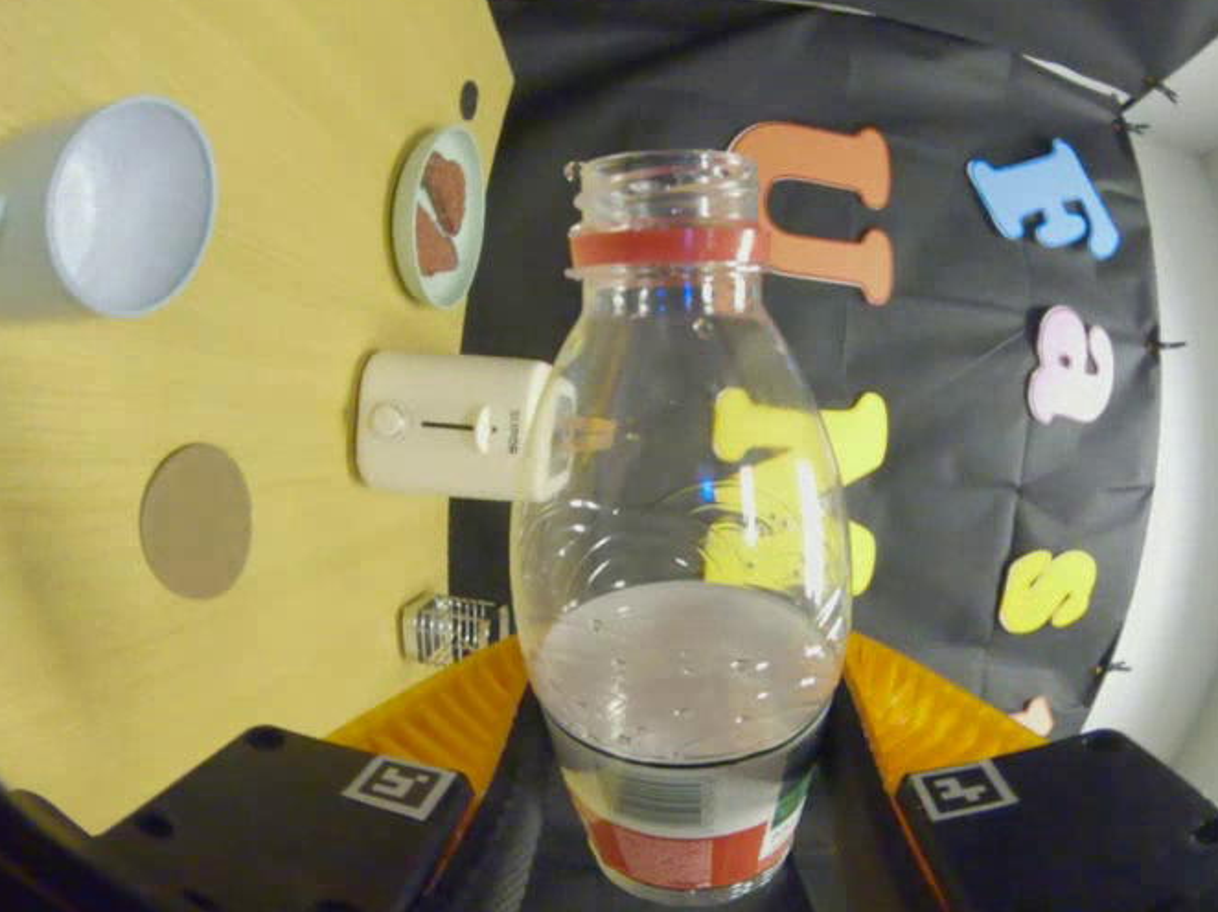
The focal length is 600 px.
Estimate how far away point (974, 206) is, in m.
1.02
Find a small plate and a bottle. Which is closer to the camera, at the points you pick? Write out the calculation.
Small plate: at (436, 289), depth: about 62.6 cm
Bottle: at (681, 541), depth: about 9.2 cm
Compare the depths: 9.2 < 62.6
Closer to the camera: bottle
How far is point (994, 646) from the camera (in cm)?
99.5
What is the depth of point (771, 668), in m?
0.09
